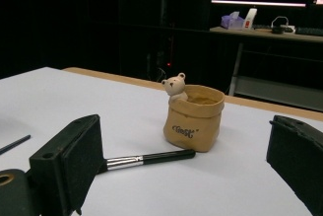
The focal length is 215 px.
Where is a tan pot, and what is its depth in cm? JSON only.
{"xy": [193, 122], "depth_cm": 28.6}
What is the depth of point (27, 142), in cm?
32.5
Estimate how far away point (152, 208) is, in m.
0.227
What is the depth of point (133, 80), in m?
0.653
